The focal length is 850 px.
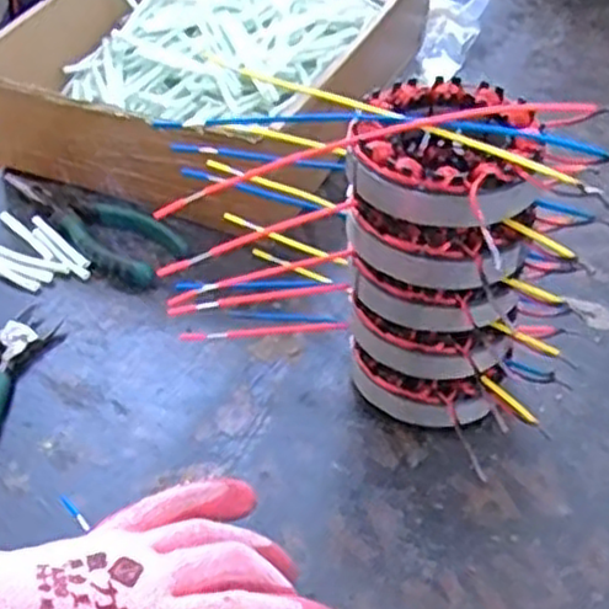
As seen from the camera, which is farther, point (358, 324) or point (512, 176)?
point (358, 324)

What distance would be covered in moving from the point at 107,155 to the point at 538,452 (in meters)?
0.333

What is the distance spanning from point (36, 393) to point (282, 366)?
5.49 inches

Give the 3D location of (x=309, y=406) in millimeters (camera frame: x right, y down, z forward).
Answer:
(3, 56, 472)

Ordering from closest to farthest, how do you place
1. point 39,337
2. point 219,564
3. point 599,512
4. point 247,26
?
1. point 219,564
2. point 599,512
3. point 39,337
4. point 247,26

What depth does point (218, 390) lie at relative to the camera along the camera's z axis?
1.576 feet

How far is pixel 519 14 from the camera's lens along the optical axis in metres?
0.824

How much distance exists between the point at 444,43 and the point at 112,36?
0.298 meters

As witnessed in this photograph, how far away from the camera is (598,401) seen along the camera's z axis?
0.474 metres

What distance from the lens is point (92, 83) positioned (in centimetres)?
64.9

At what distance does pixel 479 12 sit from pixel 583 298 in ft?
1.228

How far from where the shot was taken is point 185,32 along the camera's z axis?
0.672m

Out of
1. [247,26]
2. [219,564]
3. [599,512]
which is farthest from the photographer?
[247,26]

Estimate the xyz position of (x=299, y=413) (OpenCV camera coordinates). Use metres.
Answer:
(-0.003, 0.060, 0.468)

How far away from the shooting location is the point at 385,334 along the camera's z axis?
16.93 inches

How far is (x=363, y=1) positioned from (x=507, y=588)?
464 millimetres

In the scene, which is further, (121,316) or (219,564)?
(121,316)

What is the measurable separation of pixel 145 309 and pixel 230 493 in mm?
181

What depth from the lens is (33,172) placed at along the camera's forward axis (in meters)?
0.630

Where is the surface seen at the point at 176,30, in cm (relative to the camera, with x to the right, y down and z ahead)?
(-10.2, -21.8, 66.7)

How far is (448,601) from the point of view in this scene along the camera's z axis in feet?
1.279

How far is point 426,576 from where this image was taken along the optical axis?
0.399 m

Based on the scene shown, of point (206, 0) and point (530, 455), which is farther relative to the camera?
point (206, 0)
